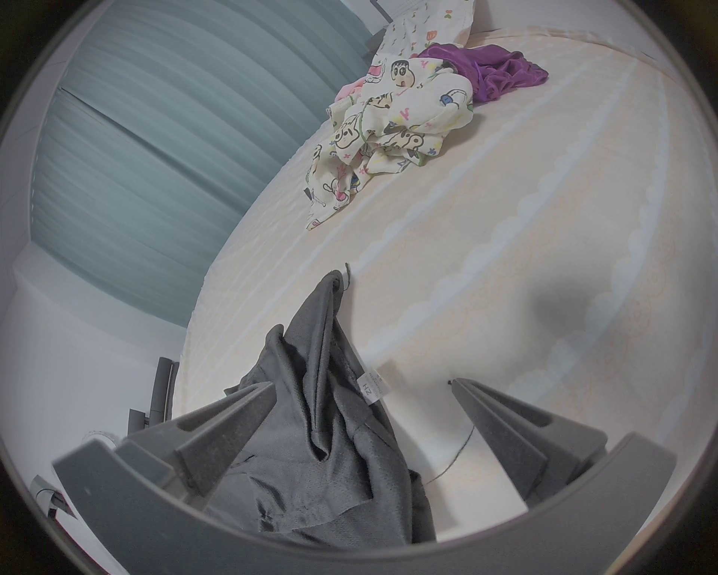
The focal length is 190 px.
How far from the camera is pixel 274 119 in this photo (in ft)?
3.199

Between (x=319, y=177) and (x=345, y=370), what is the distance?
0.225m

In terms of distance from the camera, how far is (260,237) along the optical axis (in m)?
0.486

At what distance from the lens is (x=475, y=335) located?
0.100 meters

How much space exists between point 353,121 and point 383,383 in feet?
0.888

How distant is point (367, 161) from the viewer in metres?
0.224

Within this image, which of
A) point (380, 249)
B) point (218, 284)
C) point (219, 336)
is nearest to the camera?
point (380, 249)

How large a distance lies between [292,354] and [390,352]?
8.9 centimetres

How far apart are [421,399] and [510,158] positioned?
0.203 metres

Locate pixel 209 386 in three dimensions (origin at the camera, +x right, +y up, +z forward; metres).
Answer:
(-0.326, -0.215, 0.334)

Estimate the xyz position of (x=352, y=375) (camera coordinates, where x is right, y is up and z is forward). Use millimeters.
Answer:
(-4, -62, 132)

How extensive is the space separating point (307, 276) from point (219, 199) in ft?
5.011

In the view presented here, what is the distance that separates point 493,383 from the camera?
0.082 m

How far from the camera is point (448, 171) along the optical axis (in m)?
0.161

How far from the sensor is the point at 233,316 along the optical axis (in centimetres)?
37.3

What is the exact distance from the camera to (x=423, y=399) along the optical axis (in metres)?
0.101

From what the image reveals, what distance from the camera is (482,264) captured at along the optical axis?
11.2cm

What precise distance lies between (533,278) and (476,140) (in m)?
0.163

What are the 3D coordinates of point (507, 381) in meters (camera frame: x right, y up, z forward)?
(0.077, -0.048, 0.079)

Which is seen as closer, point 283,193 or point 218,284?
point 283,193

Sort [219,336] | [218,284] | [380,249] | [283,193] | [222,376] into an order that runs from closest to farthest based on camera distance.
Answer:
[380,249]
[222,376]
[219,336]
[283,193]
[218,284]

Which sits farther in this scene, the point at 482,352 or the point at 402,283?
the point at 402,283

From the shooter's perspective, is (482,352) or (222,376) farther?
(222,376)
